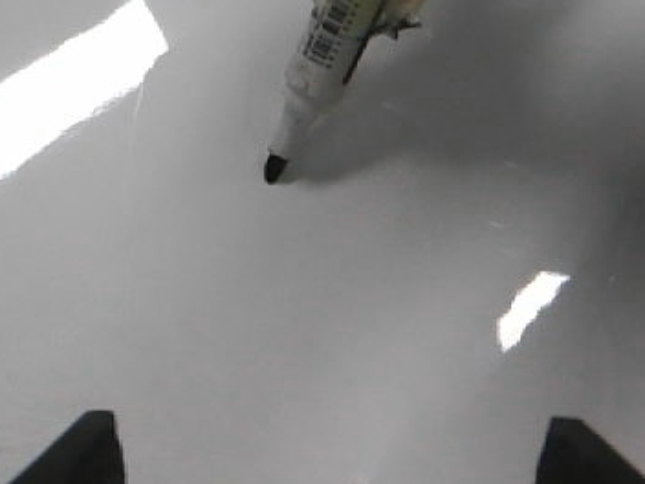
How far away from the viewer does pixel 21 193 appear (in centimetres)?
20.3

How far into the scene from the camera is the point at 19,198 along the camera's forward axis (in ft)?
0.67

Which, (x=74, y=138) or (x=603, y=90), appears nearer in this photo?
(x=74, y=138)

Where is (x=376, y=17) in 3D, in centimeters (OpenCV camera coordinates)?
(1.2, -5.1, 20.2)

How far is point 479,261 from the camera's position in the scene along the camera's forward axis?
23.0cm

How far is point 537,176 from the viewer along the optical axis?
24.5 cm

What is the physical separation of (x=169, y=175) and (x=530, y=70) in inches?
4.39

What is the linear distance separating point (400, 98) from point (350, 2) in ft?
0.17

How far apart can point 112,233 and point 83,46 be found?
50 mm

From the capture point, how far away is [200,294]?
0.20 meters

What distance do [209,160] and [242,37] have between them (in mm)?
38

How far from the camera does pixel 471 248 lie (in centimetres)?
23.0

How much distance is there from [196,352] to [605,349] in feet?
0.34

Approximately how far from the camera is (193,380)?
197mm

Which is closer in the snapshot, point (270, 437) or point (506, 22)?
point (270, 437)

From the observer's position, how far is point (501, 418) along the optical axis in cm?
21.4

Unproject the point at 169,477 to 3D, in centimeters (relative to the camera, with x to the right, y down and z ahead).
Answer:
(-3.1, 4.8, 18.8)

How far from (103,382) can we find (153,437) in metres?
0.02

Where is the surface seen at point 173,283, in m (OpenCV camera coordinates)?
(-0.034, 0.009, 0.205)

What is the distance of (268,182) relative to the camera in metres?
0.22
